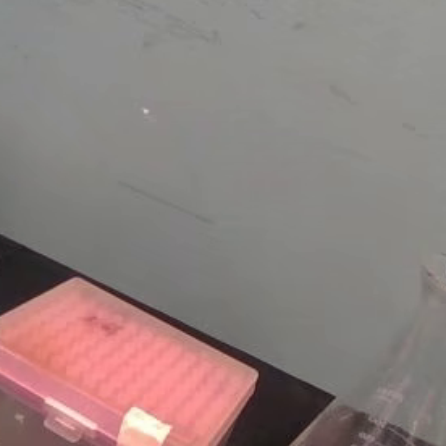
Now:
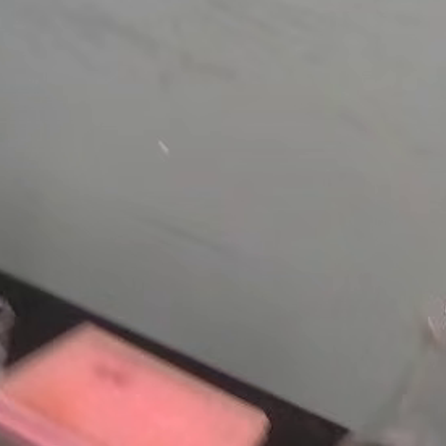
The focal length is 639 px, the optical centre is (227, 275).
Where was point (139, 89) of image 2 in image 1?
[126, 48]
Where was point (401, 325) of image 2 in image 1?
[380, 297]
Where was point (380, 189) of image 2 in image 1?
[366, 160]
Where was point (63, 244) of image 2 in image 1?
[41, 206]
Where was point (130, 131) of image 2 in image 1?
[114, 91]
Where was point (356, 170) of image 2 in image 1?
[343, 140]
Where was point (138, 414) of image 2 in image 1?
[128, 365]
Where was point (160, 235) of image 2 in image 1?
[142, 199]
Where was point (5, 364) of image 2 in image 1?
out of view
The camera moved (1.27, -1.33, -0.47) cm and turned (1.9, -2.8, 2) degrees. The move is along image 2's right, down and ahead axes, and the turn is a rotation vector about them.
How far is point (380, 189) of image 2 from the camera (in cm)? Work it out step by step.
In image 1: (366, 160)
Lens distortion: small
Corrected for the turn = (366, 160) rotated by (-1.9, 2.8, -2) degrees = (394, 175)
Shift in x = 394 - 380 = 14 px
Pixels from centre = 394 - 227 = 167 px
Depth = (focal length * move right - pixels from centre * move ahead) / shift = (639 * 1.27 - 167 * (-0.47)) / 14 = (811.53 - (-78.49)) / 14 = 890.02 / 14 = 63.6 cm
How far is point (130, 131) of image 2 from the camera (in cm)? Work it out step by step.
In image 1: (114, 91)
Lens distortion: small
Corrected for the turn = (114, 91) rotated by (-1.9, 2.8, -2) degrees = (141, 118)
Shift in y = 118 - 131 = -13 px
Pixels from centre = 118 - 275 = -157 px
Depth = (focal length * move down - pixels from centre * move ahead) / shift = (639 * (-1.33) - (-157) * (-0.47)) / (-13) = (-849.87 - 73.79) / (-13) = -923.66 / (-13) = 71.1 cm
